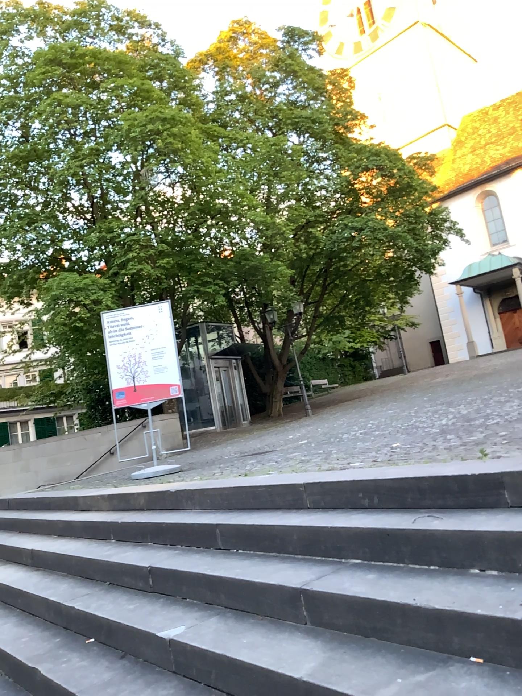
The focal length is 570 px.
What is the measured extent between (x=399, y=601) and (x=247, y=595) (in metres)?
0.86

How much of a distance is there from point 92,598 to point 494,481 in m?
2.35

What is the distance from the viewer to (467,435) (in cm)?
396

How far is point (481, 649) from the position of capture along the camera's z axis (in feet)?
5.57

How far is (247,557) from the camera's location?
9.41 feet

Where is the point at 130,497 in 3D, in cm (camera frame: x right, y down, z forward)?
(-103, 125, 457)

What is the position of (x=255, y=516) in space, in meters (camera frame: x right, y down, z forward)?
(-0.02, 1.02, 3.31)

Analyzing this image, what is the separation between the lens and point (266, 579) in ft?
8.18

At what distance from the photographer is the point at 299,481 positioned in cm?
324

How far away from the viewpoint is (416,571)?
7.02ft

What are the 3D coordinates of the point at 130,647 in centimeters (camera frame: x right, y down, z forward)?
(-61, 145, 270)

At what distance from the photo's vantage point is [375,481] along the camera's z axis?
2834mm

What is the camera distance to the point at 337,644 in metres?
2.01

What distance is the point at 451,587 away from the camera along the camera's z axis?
75.9 inches

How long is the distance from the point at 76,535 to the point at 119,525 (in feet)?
1.38
